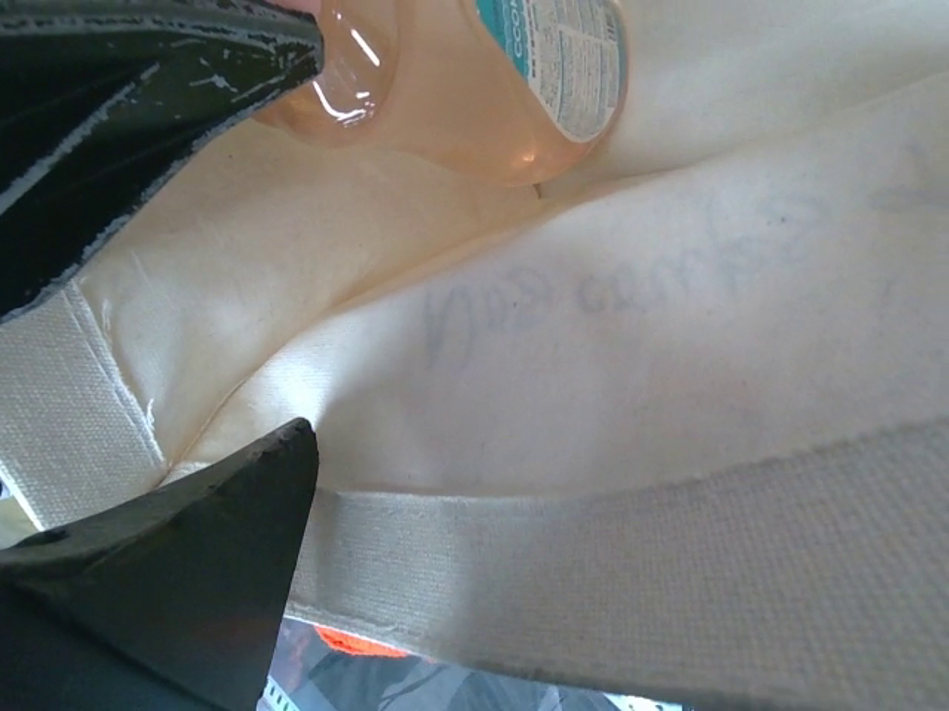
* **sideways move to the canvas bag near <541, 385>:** 1.5cm right
